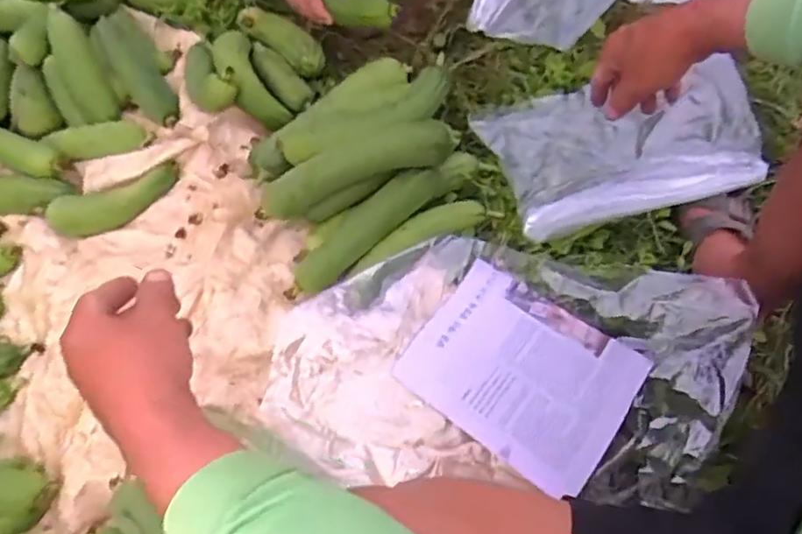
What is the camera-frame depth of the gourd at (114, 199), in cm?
88.6
